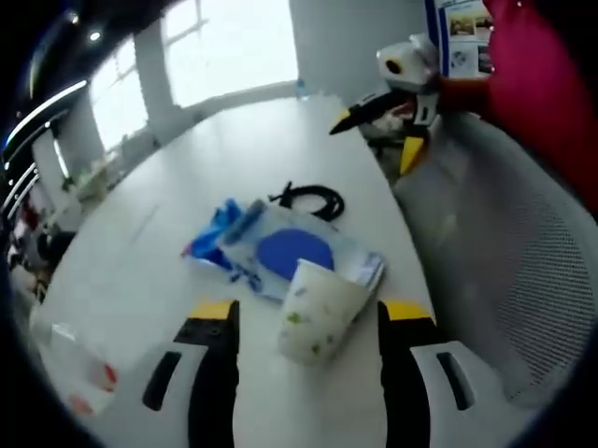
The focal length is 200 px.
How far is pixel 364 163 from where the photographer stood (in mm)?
447

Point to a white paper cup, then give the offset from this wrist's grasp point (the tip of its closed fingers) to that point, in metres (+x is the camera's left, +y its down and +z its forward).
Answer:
[318,313], offset (-0.011, 0.020, 0.013)

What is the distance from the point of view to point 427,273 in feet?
0.771

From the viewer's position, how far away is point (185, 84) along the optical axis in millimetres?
1877

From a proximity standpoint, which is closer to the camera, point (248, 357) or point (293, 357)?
point (293, 357)

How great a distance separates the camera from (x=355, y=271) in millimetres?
225

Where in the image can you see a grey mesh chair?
(505, 261)

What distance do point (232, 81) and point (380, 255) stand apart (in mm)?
2675

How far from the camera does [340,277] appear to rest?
14.2 centimetres

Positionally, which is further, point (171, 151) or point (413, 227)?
point (171, 151)

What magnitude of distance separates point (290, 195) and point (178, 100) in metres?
2.958

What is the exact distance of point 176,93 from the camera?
1.940 m

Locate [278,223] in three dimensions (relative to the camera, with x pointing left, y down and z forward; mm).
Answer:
(41, 7, 288)

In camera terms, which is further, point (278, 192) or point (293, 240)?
point (278, 192)

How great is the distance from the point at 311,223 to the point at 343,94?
2.285 meters

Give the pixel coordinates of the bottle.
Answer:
[70, 359]

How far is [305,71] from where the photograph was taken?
1829 mm

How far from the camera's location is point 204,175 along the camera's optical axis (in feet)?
1.661

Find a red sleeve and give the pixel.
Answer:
(543, 84)

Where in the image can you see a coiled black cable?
(308,198)

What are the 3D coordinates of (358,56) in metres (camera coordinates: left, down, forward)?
(-0.579, -1.846, 1.634)

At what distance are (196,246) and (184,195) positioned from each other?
0.820 feet
